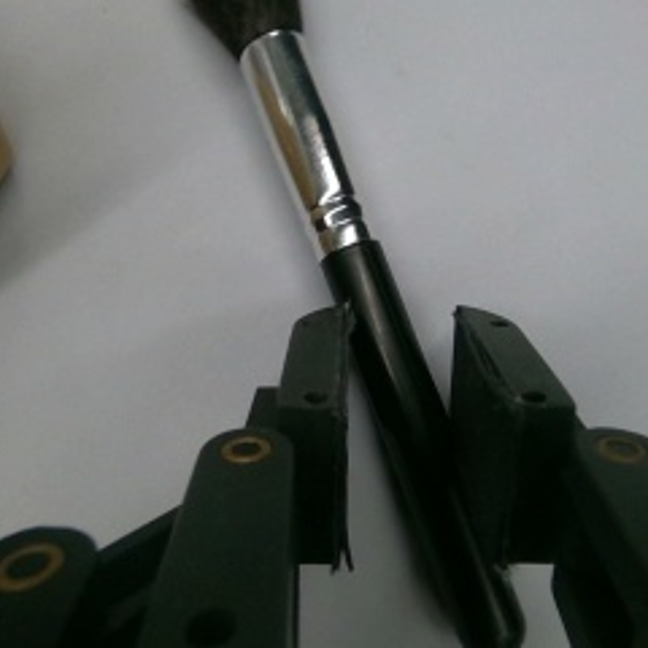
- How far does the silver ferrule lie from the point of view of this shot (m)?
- Approx. 0.11 meters
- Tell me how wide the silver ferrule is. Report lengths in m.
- Approx. 0.01 meters
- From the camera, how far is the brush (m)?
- Approx. 0.09 meters
